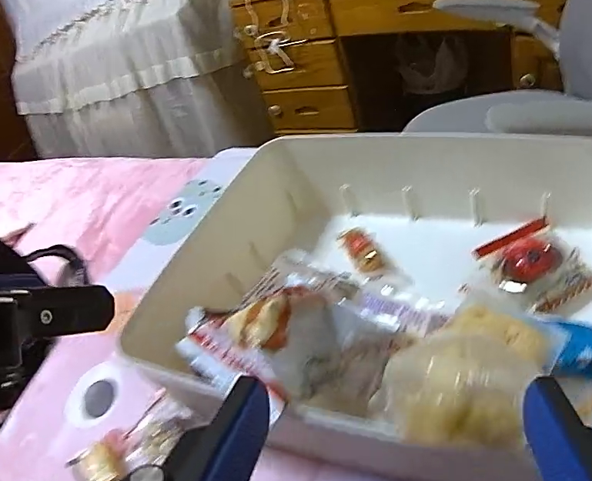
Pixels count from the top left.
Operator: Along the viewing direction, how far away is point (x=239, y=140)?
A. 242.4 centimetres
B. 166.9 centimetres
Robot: B.
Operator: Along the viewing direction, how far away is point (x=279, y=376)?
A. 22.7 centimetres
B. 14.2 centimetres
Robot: A.
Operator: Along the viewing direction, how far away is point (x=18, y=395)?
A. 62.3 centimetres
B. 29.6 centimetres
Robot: A.
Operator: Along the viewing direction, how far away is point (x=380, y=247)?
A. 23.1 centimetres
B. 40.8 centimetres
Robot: B.
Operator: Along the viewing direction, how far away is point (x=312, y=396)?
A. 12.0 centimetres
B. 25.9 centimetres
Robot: B.
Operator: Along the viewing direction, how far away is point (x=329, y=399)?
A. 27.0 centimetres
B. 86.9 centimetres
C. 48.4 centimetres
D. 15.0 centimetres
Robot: A.
